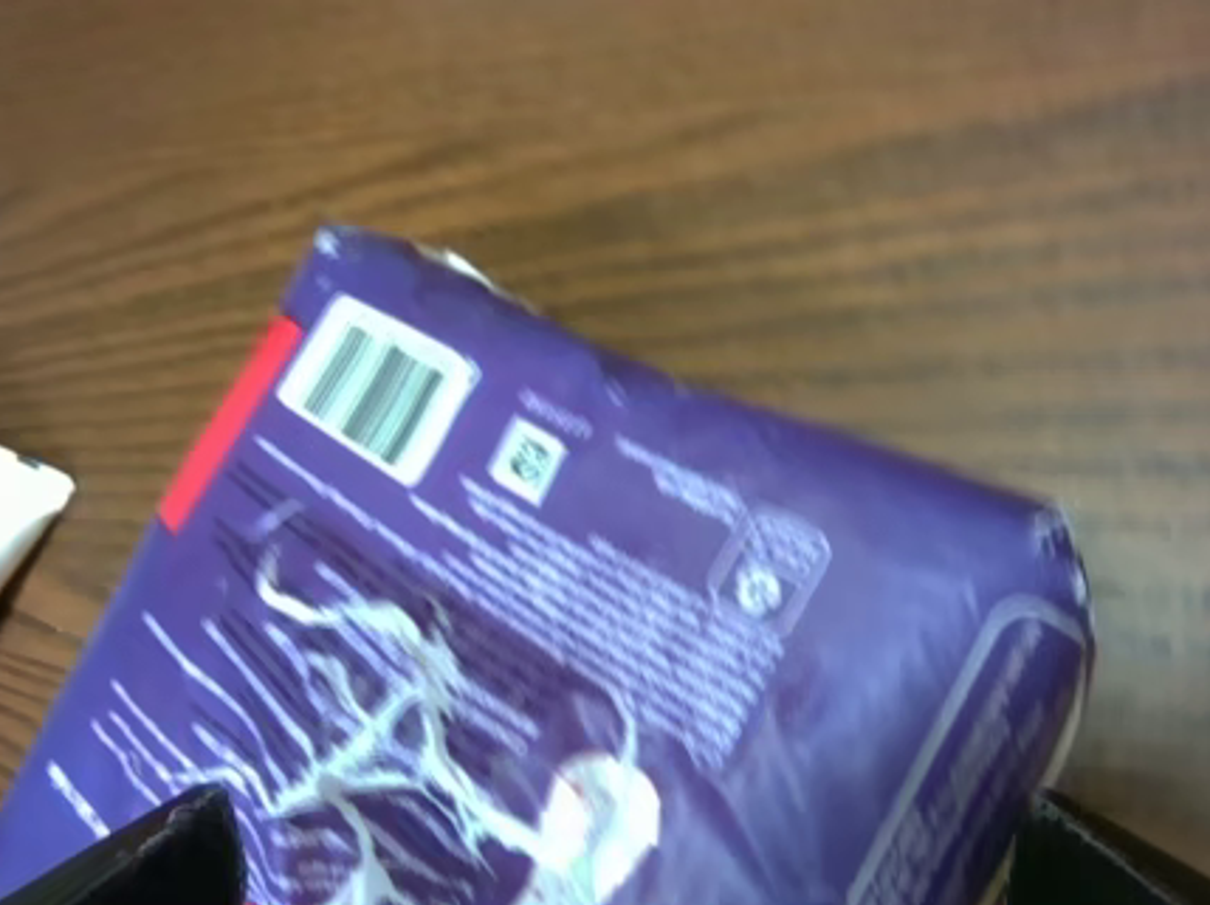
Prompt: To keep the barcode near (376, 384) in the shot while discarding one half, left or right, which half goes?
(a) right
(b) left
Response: (a) right

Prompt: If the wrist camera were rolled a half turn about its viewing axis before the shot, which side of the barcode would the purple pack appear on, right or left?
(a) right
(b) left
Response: (b) left

